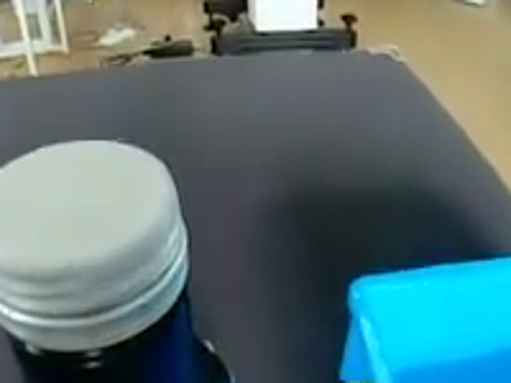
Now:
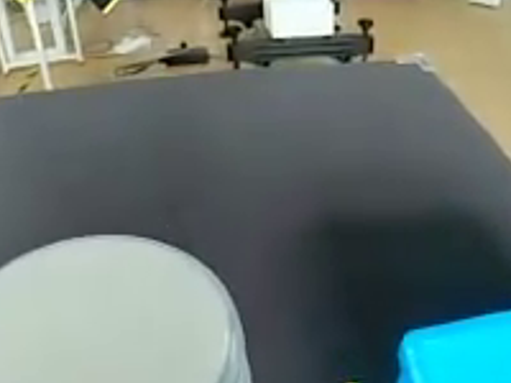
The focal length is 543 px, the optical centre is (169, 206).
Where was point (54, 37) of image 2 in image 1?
[41, 28]
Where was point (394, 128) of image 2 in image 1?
[363, 114]
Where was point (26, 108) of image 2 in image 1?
[16, 91]
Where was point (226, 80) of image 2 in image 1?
[210, 65]
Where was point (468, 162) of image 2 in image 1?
[433, 145]
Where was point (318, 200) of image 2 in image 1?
[287, 177]
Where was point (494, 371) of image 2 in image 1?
[444, 324]
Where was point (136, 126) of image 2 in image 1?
[119, 109]
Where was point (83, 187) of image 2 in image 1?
hidden
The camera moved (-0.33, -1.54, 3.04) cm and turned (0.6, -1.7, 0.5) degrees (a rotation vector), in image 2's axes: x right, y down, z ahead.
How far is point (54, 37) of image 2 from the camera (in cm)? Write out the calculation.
Match in image 1: (41, 28)
Lens distortion: too large to triangulate
Estimated depth ≈ 287.8 cm
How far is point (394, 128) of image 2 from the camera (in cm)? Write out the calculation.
Match in image 1: (363, 114)
Lens distortion: too large to triangulate
Estimated depth ≈ 47.2 cm
